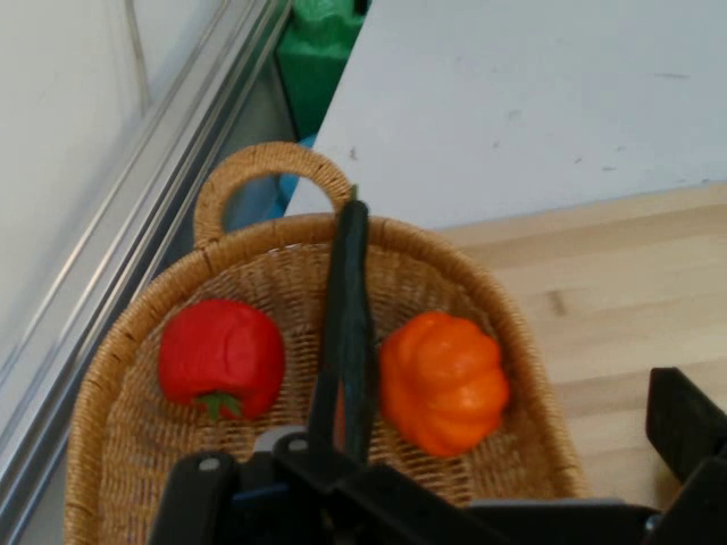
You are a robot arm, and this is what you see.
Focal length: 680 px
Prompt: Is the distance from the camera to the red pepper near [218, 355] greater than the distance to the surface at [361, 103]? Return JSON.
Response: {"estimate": false}

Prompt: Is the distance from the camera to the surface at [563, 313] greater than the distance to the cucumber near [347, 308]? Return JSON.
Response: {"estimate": true}

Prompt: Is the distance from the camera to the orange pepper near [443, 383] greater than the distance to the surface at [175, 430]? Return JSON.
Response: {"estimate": false}

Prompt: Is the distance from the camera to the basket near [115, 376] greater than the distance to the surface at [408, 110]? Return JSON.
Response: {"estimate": false}

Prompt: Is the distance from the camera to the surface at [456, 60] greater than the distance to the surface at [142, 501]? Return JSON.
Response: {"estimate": true}

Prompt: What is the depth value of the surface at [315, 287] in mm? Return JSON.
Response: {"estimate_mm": 476}

